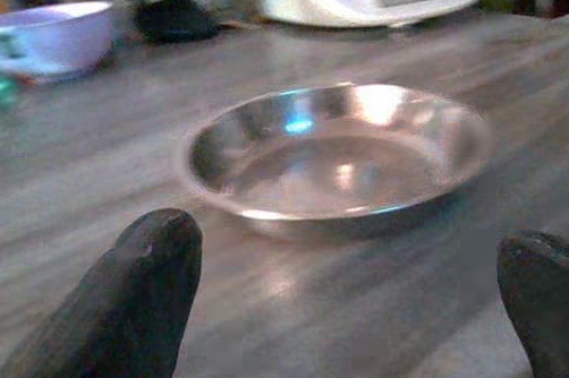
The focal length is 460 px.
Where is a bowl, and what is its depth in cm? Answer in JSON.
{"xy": [349, 160], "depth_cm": 25.1}
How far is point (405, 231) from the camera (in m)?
0.20
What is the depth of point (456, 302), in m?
0.16
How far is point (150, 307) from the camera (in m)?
0.07
